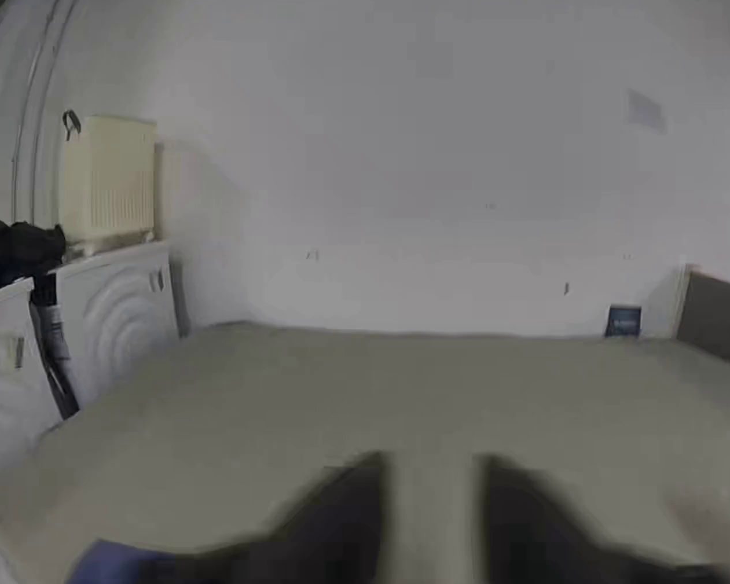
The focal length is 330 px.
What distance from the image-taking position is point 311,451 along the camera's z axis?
1.785 feet

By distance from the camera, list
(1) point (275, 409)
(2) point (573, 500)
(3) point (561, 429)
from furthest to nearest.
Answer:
(1) point (275, 409) > (3) point (561, 429) > (2) point (573, 500)

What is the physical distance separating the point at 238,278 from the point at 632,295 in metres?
1.643

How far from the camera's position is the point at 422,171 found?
111.6cm

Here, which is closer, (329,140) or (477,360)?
(477,360)

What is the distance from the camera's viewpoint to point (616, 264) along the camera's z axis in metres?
1.048

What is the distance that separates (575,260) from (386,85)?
0.976 meters

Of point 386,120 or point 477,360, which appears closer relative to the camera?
point 477,360

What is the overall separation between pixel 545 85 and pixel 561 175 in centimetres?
36.4

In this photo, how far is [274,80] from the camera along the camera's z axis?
44.22 inches

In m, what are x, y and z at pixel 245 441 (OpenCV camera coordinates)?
(-0.238, 0.274, 0.564)

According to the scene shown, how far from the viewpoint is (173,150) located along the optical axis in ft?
4.103

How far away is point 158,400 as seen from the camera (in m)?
0.684

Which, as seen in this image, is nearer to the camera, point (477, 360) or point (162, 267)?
point (477, 360)

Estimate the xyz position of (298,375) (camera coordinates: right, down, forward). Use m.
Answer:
(-0.181, 0.215, 0.847)

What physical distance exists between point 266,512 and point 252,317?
3.300 feet

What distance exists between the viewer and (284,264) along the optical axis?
126.8 centimetres

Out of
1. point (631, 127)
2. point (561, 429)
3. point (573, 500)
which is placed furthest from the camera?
point (631, 127)

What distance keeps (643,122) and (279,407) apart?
163.4 cm

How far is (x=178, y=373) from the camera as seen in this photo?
0.834 m

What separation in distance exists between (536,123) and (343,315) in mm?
1034

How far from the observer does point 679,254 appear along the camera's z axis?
97.2cm

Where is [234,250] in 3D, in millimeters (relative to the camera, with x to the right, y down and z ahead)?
(-538, -171, 1294)
